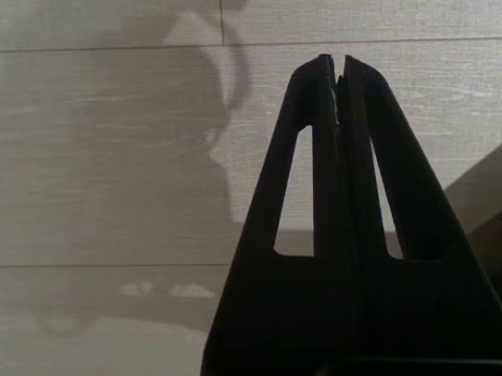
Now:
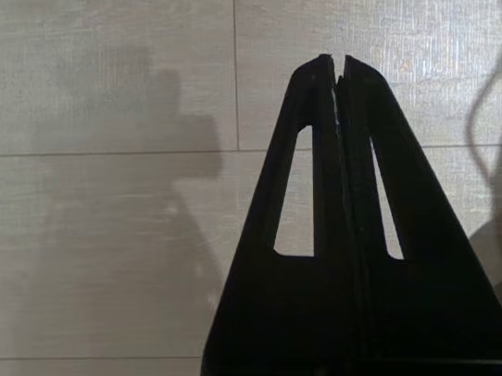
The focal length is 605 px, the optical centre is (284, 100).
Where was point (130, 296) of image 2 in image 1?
[107, 207]
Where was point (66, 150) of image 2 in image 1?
[8, 47]
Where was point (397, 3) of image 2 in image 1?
out of view
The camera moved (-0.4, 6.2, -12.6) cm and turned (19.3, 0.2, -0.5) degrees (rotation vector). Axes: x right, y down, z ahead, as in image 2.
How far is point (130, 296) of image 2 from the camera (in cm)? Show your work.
Same point in image 1: (107, 207)
Lens distortion: small
With the camera's turn undone = (107, 207) rotated by (-19.3, -0.2, 0.5) degrees = (80, 438)
Shift in y = 438 - 296 = 142 px
Pixels from centre = 438 - 100 = 338 px
Depth = (focal length · move down - pixels from centre · move ahead) / shift = (605 · 6.2 - 338 · (-12.6)) / 142 = (3751 - (-4258.8)) / 142 = 8009.8 / 142 = 56.4 cm
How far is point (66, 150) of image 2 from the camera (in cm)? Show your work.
Same point in image 1: (8, 47)
Lens distortion: small
With the camera's turn undone = (8, 47) rotated by (-19.3, -0.2, 0.5) degrees = (-3, 252)
Shift in y = 252 - 150 = 102 px
Pixels from centre = 252 - 100 = 152 px
Depth = (focal length · move down - pixels from centre · move ahead) / shift = (605 · 6.2 - 152 · (-12.6)) / 102 = (3751 - (-1915.2)) / 102 = 5666.2 / 102 = 55.6 cm
